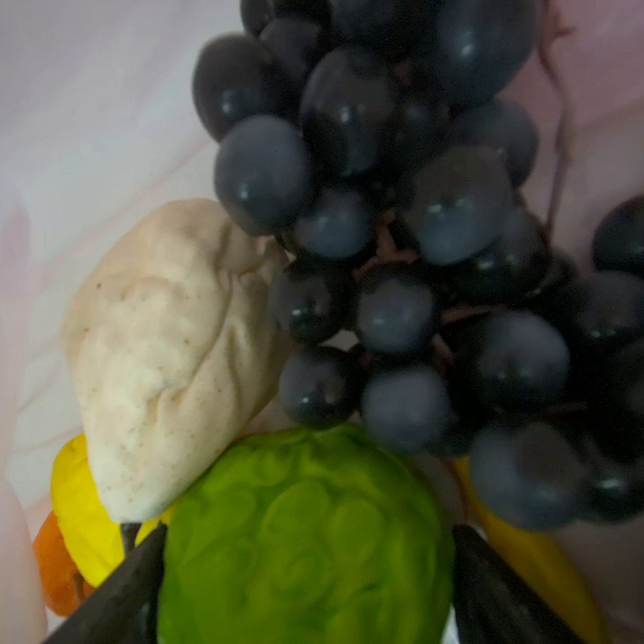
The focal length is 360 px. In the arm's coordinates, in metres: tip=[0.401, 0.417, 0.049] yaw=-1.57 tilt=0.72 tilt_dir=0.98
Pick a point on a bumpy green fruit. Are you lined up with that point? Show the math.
Bumpy green fruit: pixel (296, 490)
Where the gripper would land if it went straight down: (314, 542)
Error right in the picture ≈ 0.005 m (measured in the arm's xy plane; from this camera angle, the point appears left of the landing spot)
Error up in the picture ≈ 0.020 m
Picture right, in the arm's axes = (cos(yaw), sin(yaw)) = (cos(-1.57), sin(-1.57)) = (0.001, -1.000)
Picture up, in the arm's axes = (-sin(yaw), cos(yaw)) = (1.000, 0.001)
Move = error right * picture right + error up * picture up = 0.005 * (0.001, -1.000) + 0.020 * (1.000, 0.001) = (0.020, -0.005) m
New position = tip + move = (0.401, 0.417) + (0.020, -0.005) = (0.421, 0.412) m
Distance to move = sqrt(0.020^2 + (-0.005)^2) = 0.021 m
Lined up (within 0.02 m)? 0.021 >= 0.02, so no
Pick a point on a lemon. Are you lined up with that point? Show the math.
Lemon: pixel (79, 513)
Where the gripper would land if it went straight down: (314, 542)
Error right in the picture ≈ -0.081 m
Error up in the picture ≈ -0.009 m (measured in the arm's xy plane; from this camera angle, the point appears above the landing spot)
Picture right, in the arm's axes = (cos(yaw), sin(yaw)) = (cos(-1.57), sin(-1.57)) = (0.001, -1.000)
Picture up, in the arm's axes = (-sin(yaw), cos(yaw)) = (1.000, 0.001)
Move = error right * picture right + error up * picture up = -0.081 * (0.001, -1.000) + (-0.009) * (1.000, 0.001) = (-0.009, 0.081) m
New position = tip + move = (0.401, 0.417) + (-0.009, 0.081) = (0.392, 0.498) m
Distance to move = sqrt((-0.009)^2 + 0.081^2) = 0.081 m
Lined up (within 0.02 m)? 0.081 >= 0.02, so no
